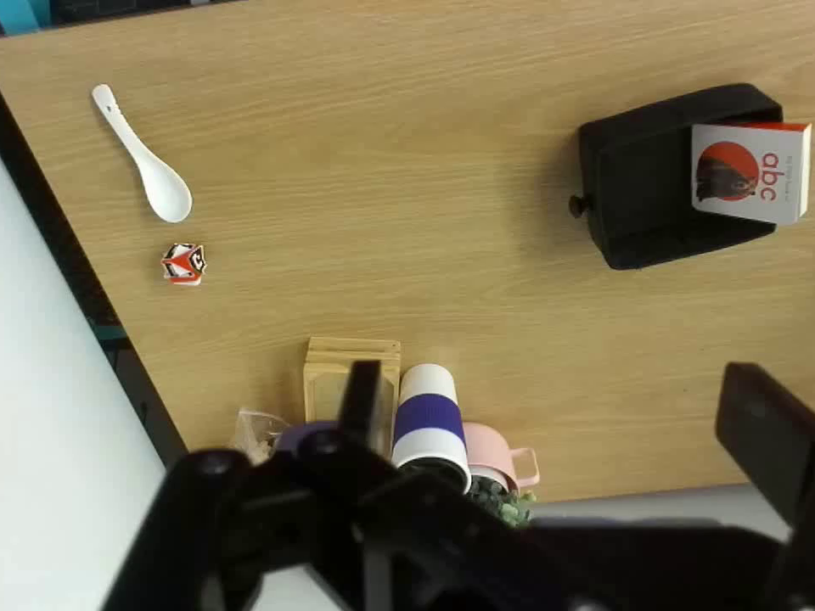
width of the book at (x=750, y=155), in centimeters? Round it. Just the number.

11

